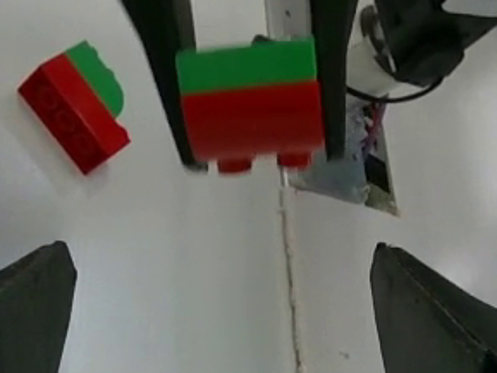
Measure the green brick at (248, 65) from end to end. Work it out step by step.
Actual size ~ 3.2 cm
Edges: (177, 73), (314, 59)
Size in pixels = sqrt((314 - 177)**2 + (73 - 59)**2) = 138 px
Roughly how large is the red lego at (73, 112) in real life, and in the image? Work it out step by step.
Actual size ~ 6.2 cm
Edges: (38, 68), (109, 156)
Size in pixels = sqrt((109 - 38)**2 + (156 - 68)**2) = 113 px
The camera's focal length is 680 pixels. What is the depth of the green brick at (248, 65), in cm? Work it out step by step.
Distance = focal length * actual size / size in pixels = 680 * 3.2 / 138 = 15.8 cm
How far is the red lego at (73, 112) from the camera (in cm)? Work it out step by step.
Distance = focal length * actual size / size in pixels = 680 * 6.2 / 113 = 37.3 cm
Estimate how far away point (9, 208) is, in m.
0.357
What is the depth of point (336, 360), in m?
0.468
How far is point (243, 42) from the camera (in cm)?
53.2
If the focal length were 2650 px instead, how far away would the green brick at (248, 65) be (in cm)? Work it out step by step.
Distance = focal length * actual size / size in pixels = 2650 * 3.2 / 138 = 61.4 cm
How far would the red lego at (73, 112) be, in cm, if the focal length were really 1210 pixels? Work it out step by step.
Distance = focal length * actual size / size in pixels = 1210 * 6.2 / 113 = 66.4 cm
